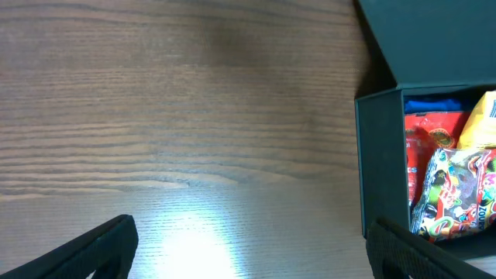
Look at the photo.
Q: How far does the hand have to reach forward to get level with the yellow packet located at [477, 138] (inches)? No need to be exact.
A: 7
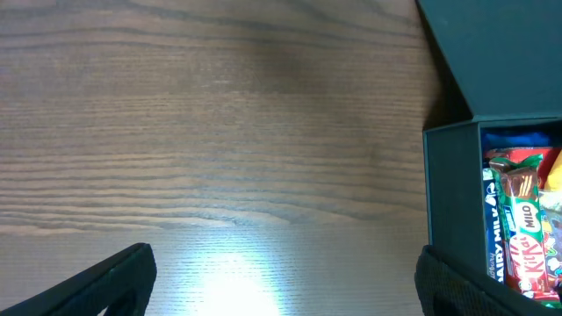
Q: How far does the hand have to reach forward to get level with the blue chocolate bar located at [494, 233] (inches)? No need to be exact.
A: 5
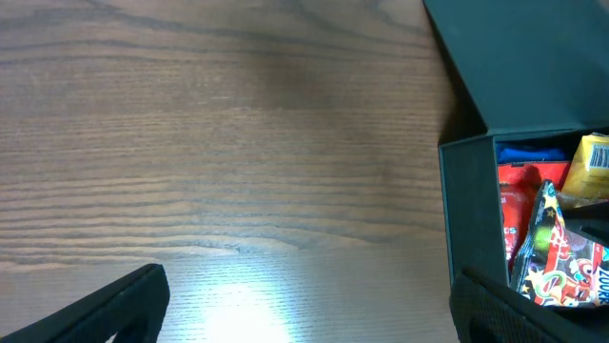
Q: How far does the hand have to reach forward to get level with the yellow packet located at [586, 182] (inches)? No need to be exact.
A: 7
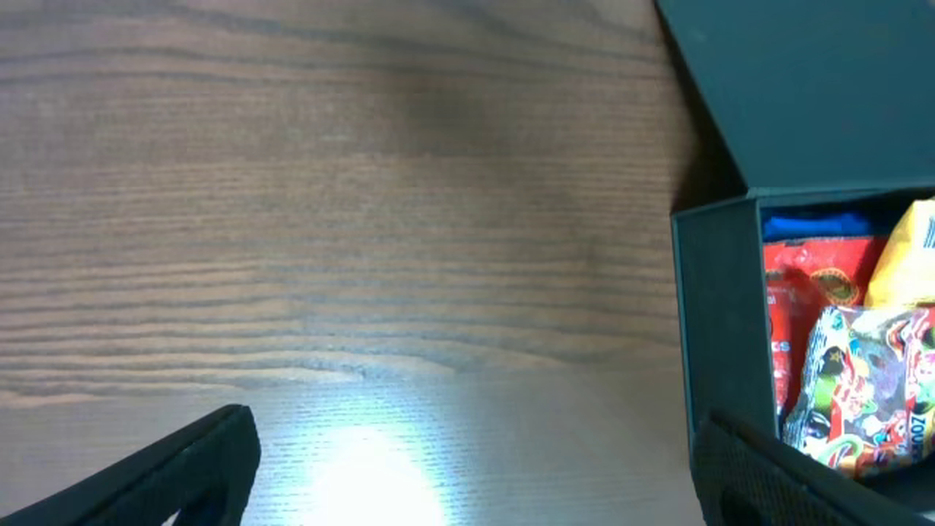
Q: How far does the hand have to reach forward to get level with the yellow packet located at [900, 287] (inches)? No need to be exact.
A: 7
